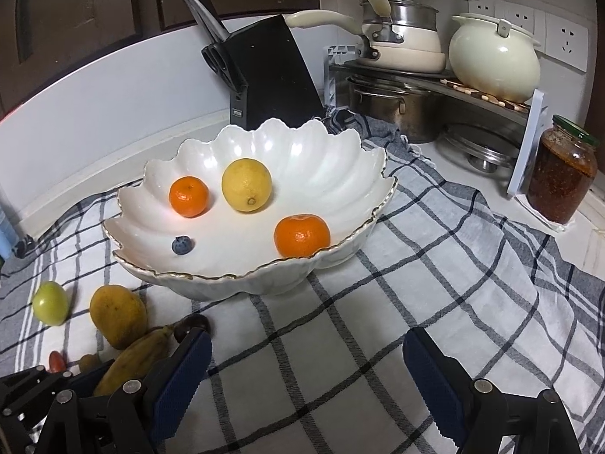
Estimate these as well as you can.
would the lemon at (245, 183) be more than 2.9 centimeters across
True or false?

True.

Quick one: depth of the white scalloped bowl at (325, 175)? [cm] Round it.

32 centimeters.

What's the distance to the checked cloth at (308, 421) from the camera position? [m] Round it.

0.15 meters.

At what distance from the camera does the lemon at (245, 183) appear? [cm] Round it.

26 centimeters.

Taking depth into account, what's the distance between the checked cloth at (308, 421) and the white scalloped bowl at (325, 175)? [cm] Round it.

26 centimeters.

